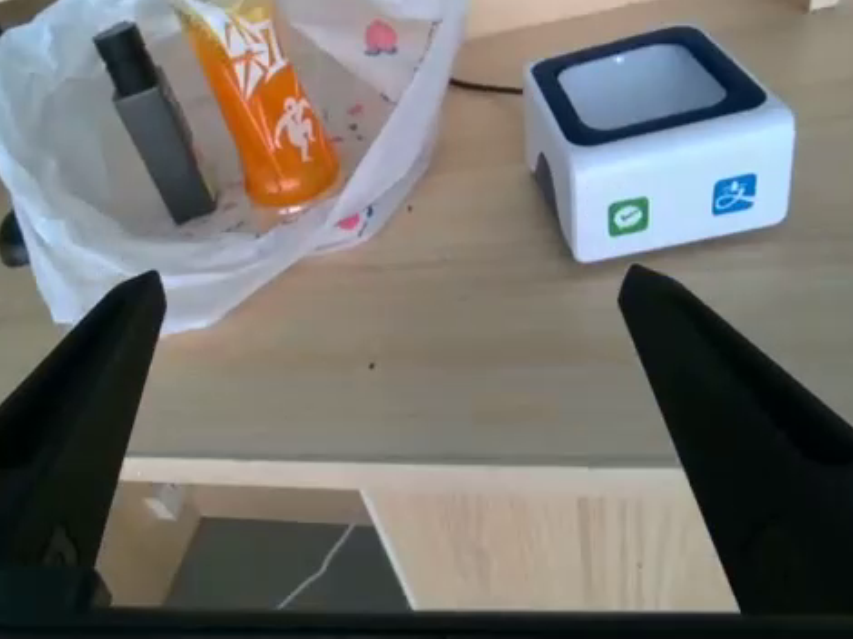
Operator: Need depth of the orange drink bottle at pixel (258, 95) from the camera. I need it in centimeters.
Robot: Around 35.5 cm
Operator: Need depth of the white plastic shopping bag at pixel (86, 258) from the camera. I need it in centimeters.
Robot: Around 35.7 cm
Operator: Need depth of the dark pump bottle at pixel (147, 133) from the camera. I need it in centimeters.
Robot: Around 42.4 cm
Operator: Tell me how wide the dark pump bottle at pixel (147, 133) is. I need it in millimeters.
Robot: Around 37 mm
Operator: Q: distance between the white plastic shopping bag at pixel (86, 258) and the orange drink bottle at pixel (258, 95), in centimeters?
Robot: Around 14.2 cm
